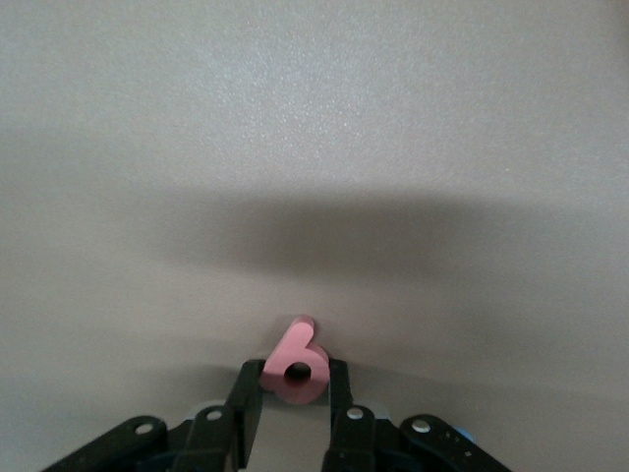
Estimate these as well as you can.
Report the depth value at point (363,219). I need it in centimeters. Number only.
14.4
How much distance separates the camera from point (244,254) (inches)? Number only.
5.8
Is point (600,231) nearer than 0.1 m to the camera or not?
No.
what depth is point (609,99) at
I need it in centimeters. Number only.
13.1
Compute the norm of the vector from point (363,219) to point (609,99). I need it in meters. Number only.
0.094
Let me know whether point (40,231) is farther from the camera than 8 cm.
Yes.
